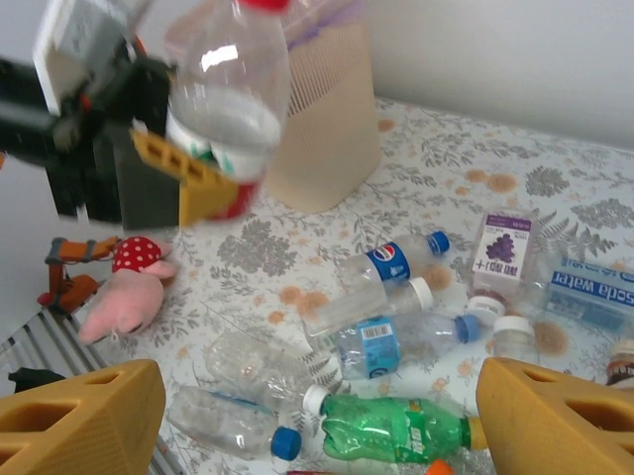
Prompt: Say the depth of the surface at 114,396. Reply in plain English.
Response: Approximately 2.9 in.

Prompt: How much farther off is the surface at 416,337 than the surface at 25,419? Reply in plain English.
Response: The surface at 416,337 sits 14.7 in further back.

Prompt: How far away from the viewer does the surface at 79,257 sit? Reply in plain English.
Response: I'd estimate 28.8 in.

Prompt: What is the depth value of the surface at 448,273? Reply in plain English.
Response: 20.6 in, roughly.

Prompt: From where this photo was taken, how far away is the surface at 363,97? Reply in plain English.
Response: Looks like 23.3 in.

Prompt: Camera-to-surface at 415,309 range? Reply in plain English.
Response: About 18.0 in.

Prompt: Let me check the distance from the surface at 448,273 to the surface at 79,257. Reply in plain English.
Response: I get 26.0 in.

